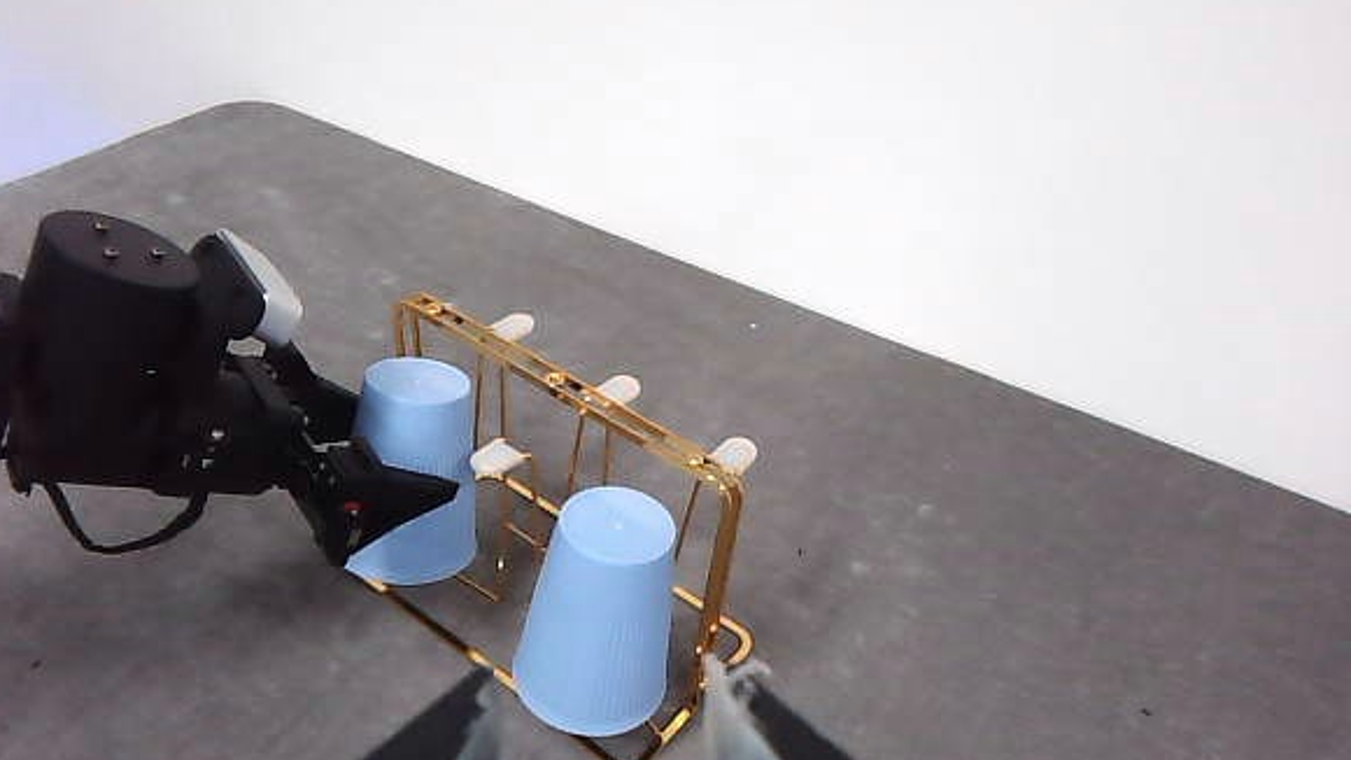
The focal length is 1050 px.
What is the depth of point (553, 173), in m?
0.98
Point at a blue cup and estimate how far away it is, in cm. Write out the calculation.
Location: (592, 649)
Edges: (585, 735), (603, 489)
Span in the image = √((603 - 585)² + (735 - 489)²) = 247 px
True span ≈ 12.4 cm
Depth = focal length × true span / span in the image = 1050 × 12.4 / 247 = 52.7 cm
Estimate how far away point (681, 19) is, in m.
0.83
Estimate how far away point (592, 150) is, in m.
0.94
